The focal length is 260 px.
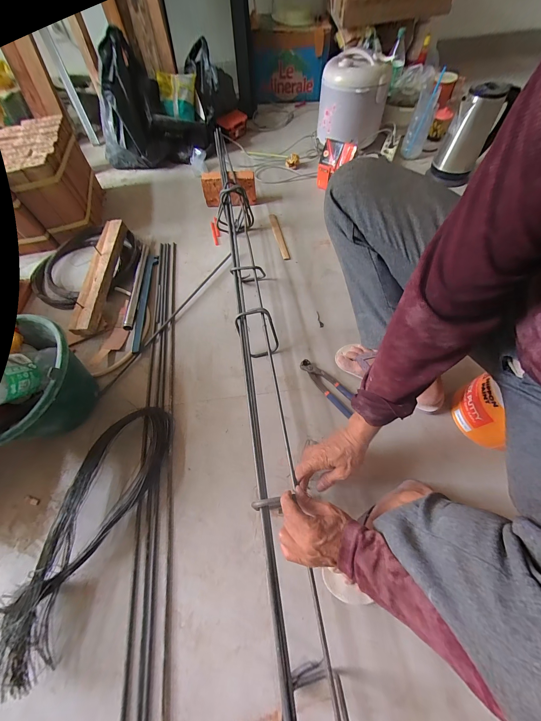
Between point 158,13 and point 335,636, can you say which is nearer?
point 335,636

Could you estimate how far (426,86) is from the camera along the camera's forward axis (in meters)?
1.158

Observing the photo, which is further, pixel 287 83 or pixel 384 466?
pixel 287 83

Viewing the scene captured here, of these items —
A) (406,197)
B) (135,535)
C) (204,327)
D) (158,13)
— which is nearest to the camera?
(406,197)

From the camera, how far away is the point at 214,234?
2.965ft

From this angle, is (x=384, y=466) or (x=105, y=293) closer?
(x=384, y=466)

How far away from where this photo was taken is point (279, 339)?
70.4cm

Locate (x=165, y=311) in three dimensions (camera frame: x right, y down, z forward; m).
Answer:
(-0.307, -0.143, 0.761)

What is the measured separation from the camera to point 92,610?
472 millimetres

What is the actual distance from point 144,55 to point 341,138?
2.725 feet

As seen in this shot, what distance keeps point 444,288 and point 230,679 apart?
0.654 m

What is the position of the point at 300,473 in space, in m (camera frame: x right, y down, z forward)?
(0.051, 0.194, 0.448)

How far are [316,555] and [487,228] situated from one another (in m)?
0.415

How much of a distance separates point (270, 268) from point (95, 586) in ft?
2.823

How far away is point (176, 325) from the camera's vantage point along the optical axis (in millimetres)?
742

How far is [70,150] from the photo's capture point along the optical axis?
855 millimetres

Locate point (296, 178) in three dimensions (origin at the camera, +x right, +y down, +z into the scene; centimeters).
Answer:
(10.7, -74.3, 106.9)

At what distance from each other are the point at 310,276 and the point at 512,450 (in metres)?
0.645

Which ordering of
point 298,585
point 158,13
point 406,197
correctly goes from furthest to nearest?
point 158,13 > point 298,585 > point 406,197

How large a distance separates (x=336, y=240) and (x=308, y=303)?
28.3 centimetres

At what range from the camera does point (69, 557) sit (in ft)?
1.584

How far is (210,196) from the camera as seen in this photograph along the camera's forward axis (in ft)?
3.118

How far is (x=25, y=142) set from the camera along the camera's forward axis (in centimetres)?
77.4
